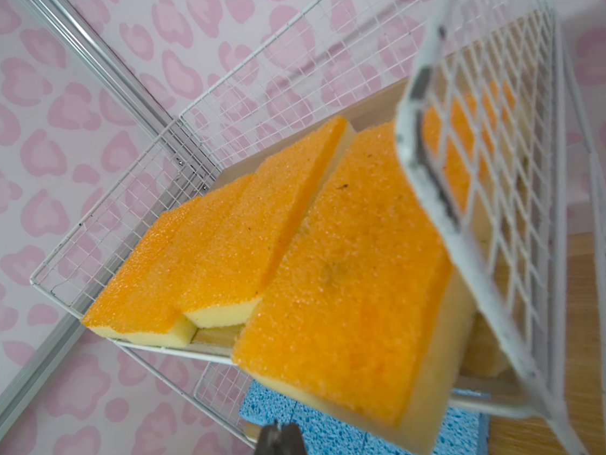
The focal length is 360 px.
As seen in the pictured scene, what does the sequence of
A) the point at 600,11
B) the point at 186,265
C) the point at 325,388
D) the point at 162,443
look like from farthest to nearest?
the point at 162,443, the point at 600,11, the point at 186,265, the point at 325,388

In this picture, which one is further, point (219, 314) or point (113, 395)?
point (113, 395)

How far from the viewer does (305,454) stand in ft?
0.265

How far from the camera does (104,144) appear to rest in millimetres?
571

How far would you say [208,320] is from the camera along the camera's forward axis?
0.576 ft

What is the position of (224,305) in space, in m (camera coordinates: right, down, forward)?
(-0.035, 0.032, 0.158)

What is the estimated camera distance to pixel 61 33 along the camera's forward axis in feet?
1.743

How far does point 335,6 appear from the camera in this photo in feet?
1.220

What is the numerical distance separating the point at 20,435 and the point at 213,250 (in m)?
0.500

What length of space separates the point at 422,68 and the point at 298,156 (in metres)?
0.145

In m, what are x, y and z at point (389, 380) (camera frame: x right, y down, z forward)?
(0.018, 0.031, 0.079)

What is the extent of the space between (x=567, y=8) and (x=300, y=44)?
24.3 cm

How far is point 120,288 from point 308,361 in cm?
21.6

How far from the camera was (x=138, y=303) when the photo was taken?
0.218m

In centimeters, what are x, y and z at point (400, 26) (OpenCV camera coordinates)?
(9.2, -18.1, 36.3)

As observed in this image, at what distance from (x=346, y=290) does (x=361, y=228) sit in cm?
2.4

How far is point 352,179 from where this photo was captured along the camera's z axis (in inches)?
5.88

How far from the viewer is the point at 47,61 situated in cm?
52.6

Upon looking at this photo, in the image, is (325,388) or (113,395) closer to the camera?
(325,388)

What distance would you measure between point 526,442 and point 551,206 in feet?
0.520

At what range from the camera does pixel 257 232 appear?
17.5cm

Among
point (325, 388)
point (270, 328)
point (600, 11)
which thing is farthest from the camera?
point (600, 11)

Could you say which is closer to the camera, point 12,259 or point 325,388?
point 325,388
